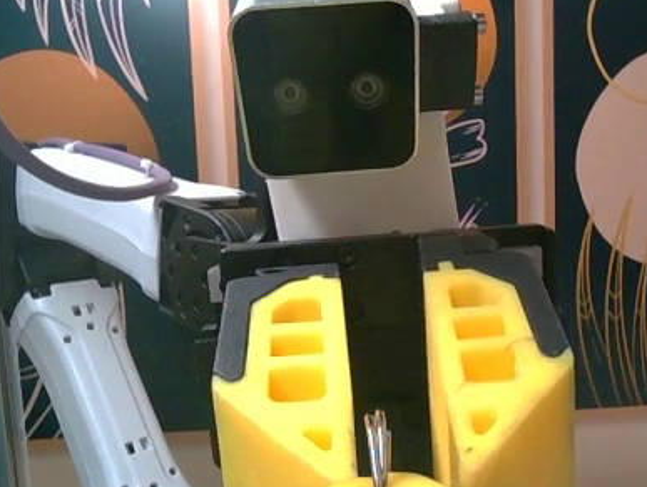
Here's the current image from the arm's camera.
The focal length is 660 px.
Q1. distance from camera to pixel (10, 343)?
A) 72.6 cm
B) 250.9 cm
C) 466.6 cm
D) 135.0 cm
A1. A

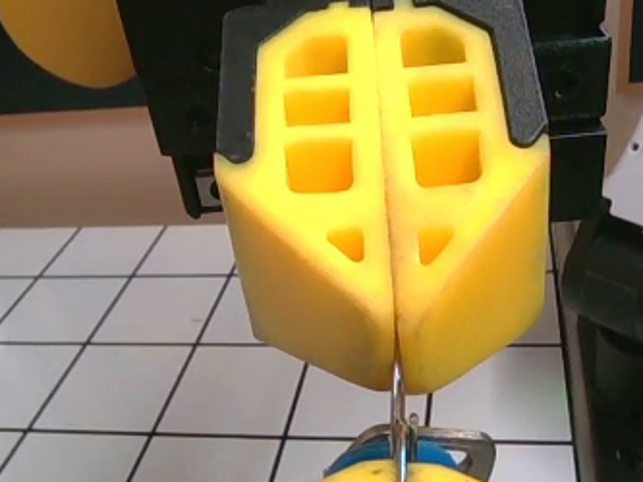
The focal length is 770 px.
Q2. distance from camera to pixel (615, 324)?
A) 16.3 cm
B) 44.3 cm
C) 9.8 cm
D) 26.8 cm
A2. B

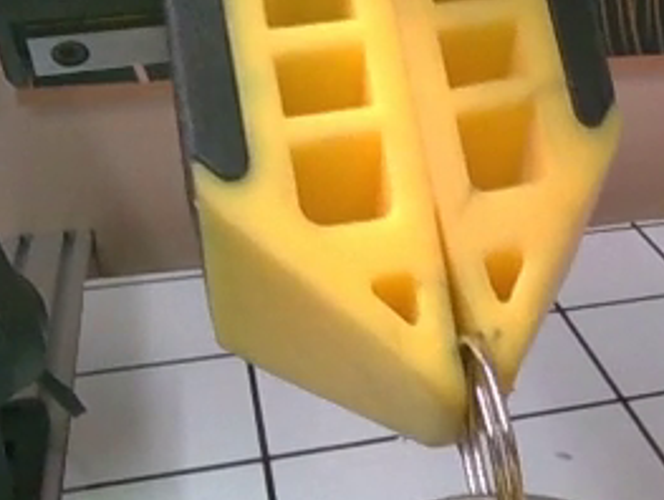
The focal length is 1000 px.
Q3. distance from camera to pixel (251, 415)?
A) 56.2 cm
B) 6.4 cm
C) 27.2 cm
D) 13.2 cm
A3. A

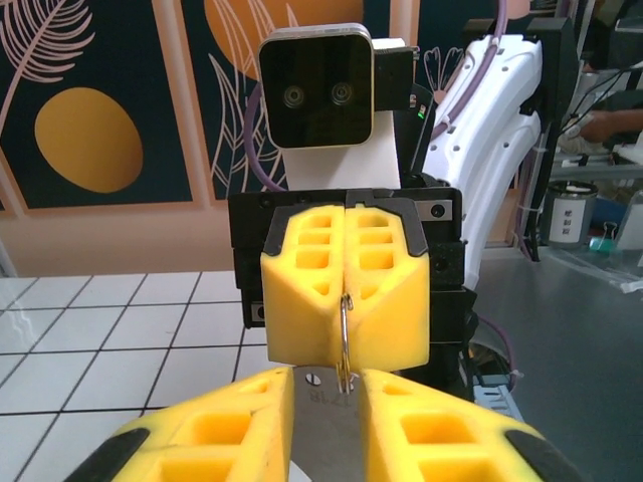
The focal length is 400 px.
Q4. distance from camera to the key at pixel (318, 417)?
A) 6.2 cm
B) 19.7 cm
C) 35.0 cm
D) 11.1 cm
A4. D

